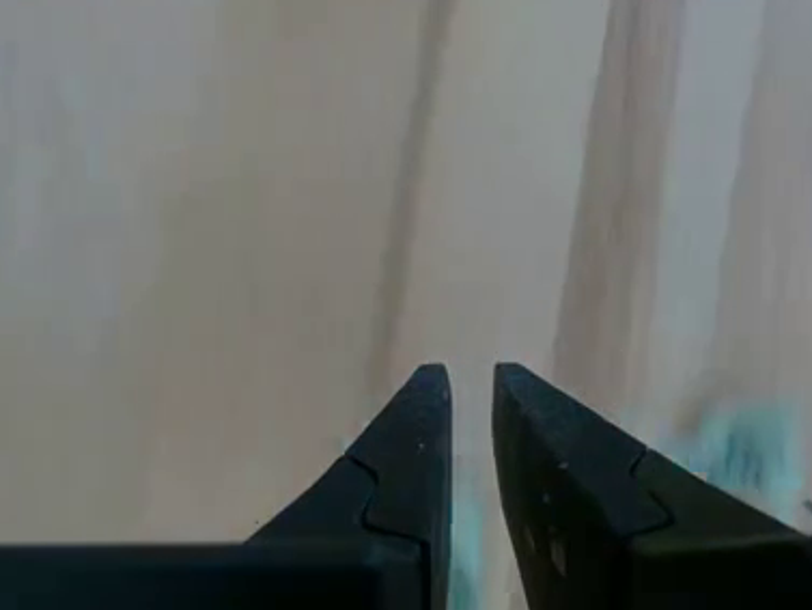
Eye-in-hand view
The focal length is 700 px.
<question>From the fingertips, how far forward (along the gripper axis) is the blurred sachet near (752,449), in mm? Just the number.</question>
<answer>67</answer>
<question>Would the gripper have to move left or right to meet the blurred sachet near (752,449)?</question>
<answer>right</answer>
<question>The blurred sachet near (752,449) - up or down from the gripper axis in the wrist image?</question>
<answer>down</answer>
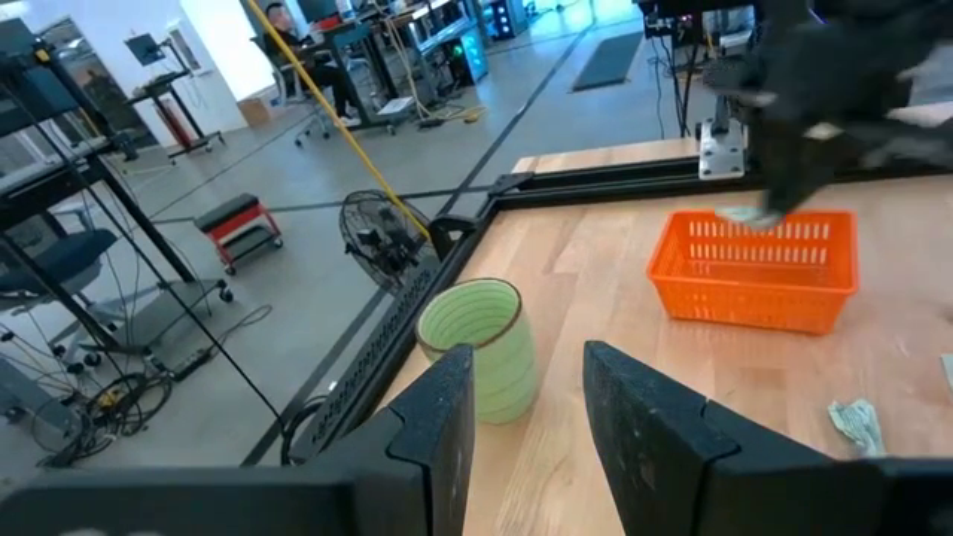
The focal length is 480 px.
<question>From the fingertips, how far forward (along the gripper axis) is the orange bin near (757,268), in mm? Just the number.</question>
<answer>344</answer>
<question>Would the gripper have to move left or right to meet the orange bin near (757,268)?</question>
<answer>right</answer>
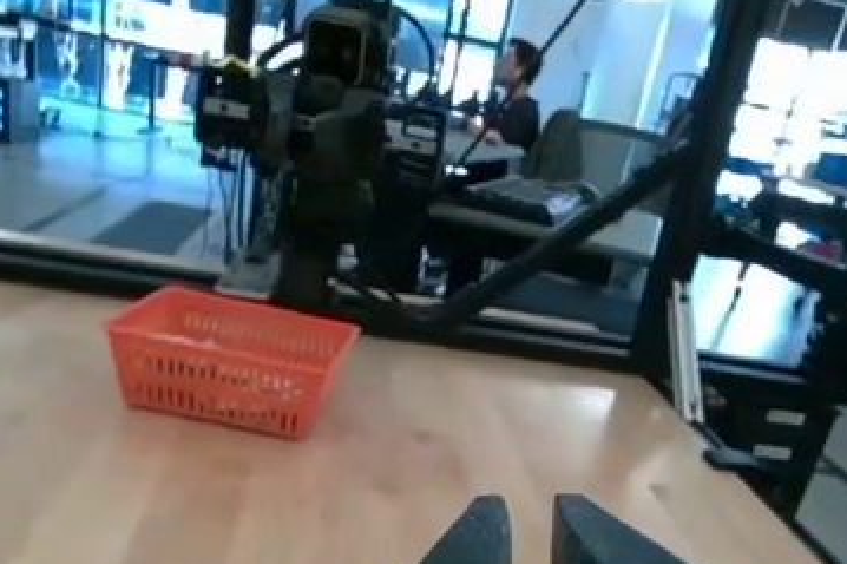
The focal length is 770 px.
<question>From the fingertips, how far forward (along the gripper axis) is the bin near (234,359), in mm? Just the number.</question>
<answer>360</answer>
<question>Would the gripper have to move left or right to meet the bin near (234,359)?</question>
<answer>left</answer>
